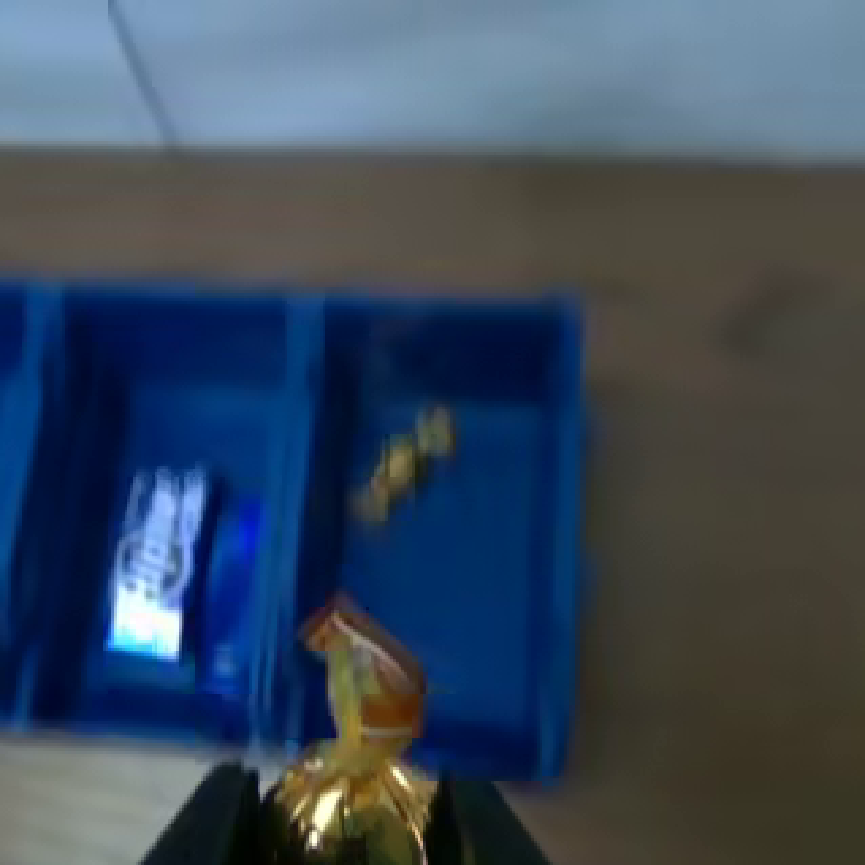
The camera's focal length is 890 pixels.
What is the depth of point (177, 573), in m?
0.351
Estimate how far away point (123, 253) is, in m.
0.424
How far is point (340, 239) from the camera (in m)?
0.420
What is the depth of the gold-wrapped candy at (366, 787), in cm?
8.5
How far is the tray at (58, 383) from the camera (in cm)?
33.1
